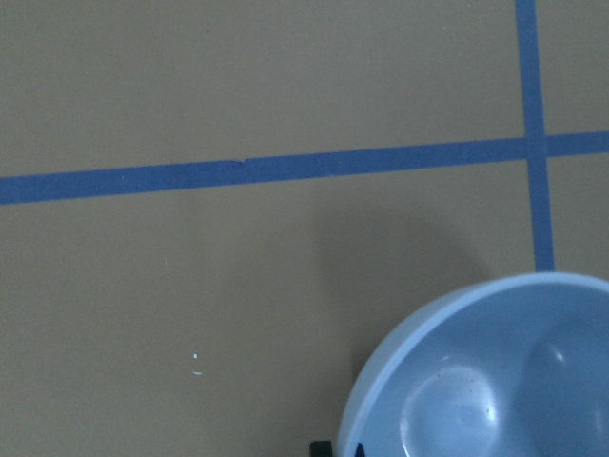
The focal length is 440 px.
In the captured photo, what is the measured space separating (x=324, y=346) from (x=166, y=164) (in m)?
0.10

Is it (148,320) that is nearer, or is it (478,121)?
(148,320)

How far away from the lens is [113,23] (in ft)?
0.54

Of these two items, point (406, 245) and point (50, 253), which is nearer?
point (50, 253)

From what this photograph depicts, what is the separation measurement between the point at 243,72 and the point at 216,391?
0.419 ft

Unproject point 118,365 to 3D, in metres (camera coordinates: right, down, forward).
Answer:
(-0.072, 0.052, 0.171)

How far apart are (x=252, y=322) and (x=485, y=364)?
9.8 centimetres

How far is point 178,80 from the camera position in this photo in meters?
0.17

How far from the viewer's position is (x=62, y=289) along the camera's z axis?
6.54 inches

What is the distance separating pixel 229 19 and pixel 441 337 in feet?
0.50

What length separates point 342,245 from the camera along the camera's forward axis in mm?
185

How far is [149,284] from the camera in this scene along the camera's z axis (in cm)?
17.2

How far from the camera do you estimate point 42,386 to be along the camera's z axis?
166 millimetres

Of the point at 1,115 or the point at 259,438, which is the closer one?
the point at 1,115

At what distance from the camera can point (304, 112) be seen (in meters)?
0.18

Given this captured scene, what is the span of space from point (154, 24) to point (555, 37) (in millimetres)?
174

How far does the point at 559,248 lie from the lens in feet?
0.67

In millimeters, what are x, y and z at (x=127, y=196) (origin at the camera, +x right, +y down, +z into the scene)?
(-68, -13, 169)

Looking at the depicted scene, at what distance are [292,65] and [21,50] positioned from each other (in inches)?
3.95

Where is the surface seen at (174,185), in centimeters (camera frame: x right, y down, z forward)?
(-5.0, -1.8, 17.2)

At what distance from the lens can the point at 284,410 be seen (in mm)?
183
